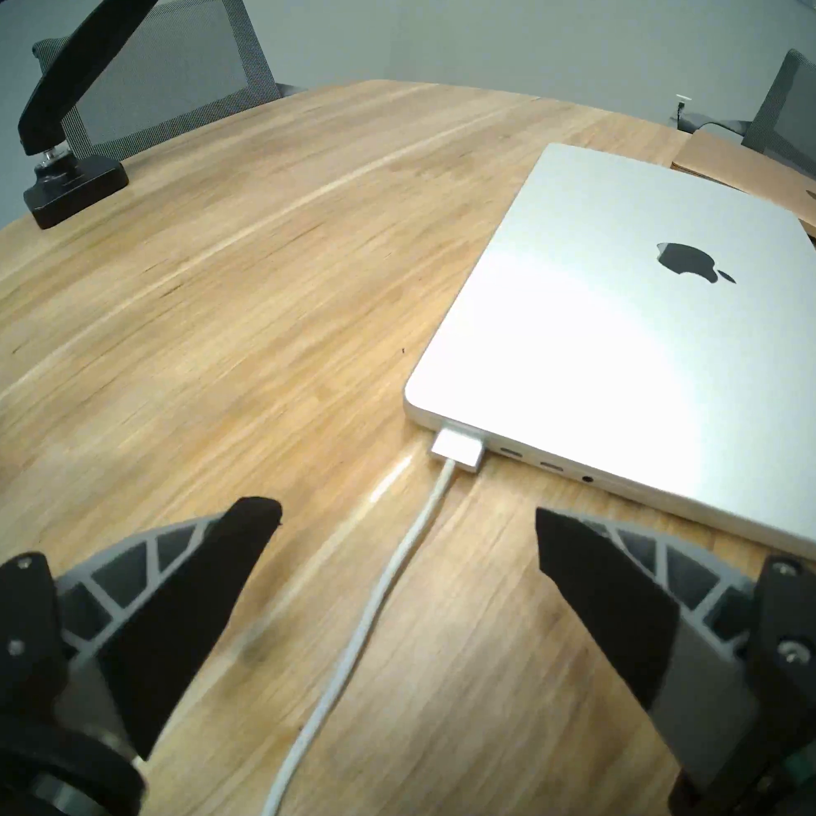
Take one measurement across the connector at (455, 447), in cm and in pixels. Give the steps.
Actual size ≈ 1.8 cm
Endpoints: (435, 438), (482, 459)
Apparent size = √((482 − 435)² + (459 − 438)²) = 51 px
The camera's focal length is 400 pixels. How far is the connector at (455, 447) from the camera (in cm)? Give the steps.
Distance = focal length × actual size / apparent size = 400 × 1.8 / 51 = 14.1 cm
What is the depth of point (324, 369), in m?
0.186
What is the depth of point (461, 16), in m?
1.727
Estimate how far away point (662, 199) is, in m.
0.257
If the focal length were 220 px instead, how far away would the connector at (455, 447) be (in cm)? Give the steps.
Distance = focal length × actual size / apparent size = 220 × 1.8 / 51 = 7.8 cm
